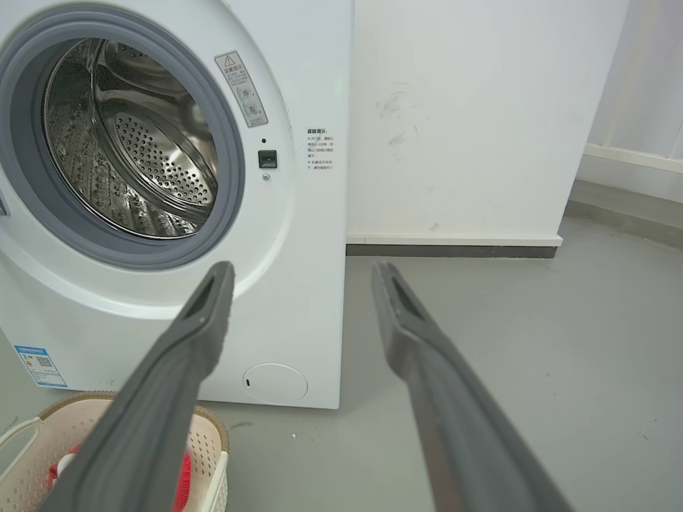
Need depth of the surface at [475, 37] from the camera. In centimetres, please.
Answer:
87.0
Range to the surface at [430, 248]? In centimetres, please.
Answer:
115.0
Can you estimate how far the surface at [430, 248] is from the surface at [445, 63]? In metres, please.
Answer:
0.519
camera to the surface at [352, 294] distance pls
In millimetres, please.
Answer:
988
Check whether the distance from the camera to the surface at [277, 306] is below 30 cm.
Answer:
no
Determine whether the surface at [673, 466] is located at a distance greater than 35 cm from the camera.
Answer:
yes
